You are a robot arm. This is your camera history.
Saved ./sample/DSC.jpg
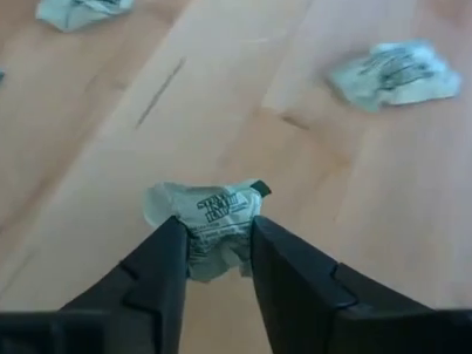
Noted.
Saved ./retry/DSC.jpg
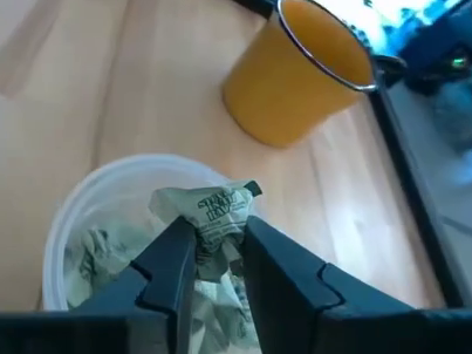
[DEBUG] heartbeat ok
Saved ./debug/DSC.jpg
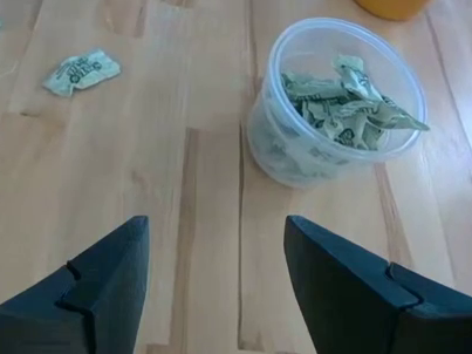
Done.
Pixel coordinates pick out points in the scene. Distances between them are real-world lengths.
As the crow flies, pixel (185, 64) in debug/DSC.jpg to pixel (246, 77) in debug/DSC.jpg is 5.4 cm.
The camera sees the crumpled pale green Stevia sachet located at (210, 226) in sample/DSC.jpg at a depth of 10.1 cm.
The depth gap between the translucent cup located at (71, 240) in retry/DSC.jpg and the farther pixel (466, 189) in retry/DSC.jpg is 271.3 cm.
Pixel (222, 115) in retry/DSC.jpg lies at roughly 35.0 cm from the camera.
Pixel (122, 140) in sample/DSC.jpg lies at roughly 13.0 cm from the camera.
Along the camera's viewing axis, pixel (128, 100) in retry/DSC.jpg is 29.3 cm out.
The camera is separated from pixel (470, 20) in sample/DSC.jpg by 19.6 cm.
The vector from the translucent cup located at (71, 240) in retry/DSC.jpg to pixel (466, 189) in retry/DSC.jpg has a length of 317.7 cm.
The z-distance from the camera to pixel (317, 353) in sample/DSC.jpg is 6.8 cm.
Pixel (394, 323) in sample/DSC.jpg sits 4.8 cm from the camera.
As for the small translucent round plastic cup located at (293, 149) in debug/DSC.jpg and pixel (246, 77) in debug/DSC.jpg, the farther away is pixel (246, 77) in debug/DSC.jpg.
